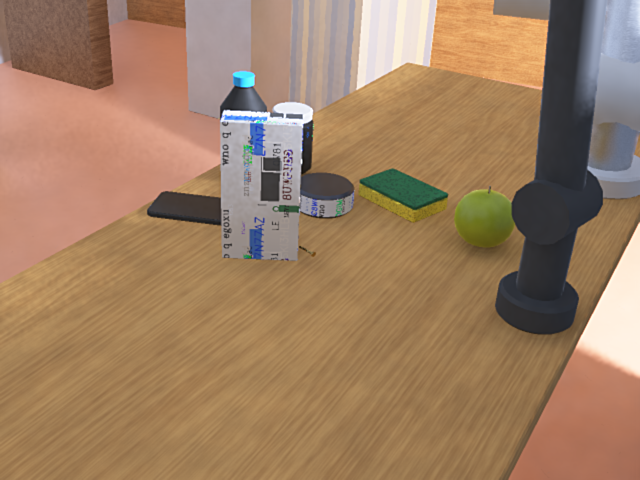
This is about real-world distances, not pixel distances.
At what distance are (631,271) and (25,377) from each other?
190.0 centimetres

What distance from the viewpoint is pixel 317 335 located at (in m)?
0.861

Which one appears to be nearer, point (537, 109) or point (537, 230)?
point (537, 230)

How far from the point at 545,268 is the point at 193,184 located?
21.48 inches

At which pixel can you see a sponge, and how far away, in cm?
[403,195], 111.8 cm

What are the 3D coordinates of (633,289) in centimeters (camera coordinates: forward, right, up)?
(218.4, 85.9, -13.6)

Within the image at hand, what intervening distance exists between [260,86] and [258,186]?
2.205 m

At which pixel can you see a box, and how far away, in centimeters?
(260, 184), 94.5 centimeters

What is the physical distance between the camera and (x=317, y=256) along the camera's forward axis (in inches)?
39.74

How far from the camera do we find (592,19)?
74.5 centimetres

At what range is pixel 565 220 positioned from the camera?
2.647ft

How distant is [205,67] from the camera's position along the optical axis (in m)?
3.095

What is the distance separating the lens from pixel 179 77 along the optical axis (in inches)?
141.85

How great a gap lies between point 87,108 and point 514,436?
9.173 feet

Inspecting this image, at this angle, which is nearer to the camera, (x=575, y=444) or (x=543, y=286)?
(x=543, y=286)

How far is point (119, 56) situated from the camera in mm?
3839

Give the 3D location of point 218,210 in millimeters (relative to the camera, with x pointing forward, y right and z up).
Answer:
(1089, -139, 40)

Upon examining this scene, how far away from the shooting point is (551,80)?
0.780m

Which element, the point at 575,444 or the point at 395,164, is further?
the point at 575,444
